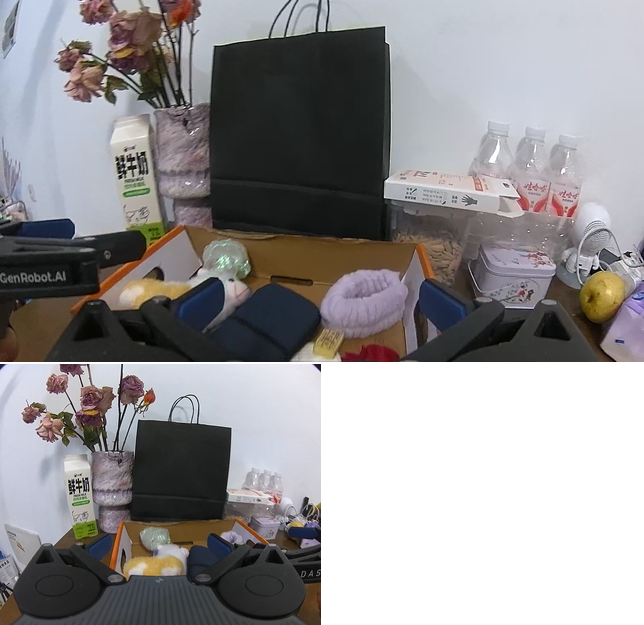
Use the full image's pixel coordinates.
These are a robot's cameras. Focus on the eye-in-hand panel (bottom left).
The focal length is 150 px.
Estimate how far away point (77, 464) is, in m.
0.344
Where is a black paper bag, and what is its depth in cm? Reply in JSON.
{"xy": [180, 472], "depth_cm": 37.8}
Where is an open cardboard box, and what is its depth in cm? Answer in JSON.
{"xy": [180, 527], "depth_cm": 38.1}
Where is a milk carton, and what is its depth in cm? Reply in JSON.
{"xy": [80, 497], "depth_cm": 35.6}
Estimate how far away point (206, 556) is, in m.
0.275
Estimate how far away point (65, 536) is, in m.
0.381
